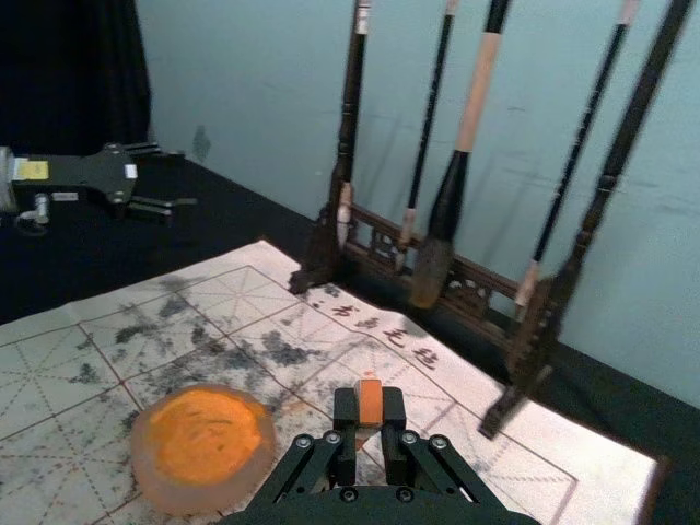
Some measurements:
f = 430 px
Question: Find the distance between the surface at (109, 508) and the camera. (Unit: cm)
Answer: 26

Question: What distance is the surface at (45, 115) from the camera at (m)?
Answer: 0.84

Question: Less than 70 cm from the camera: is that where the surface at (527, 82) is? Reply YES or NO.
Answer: YES.

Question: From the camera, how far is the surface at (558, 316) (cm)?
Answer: 32

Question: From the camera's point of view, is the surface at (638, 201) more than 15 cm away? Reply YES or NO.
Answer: YES.

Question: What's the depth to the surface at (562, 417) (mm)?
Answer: 358

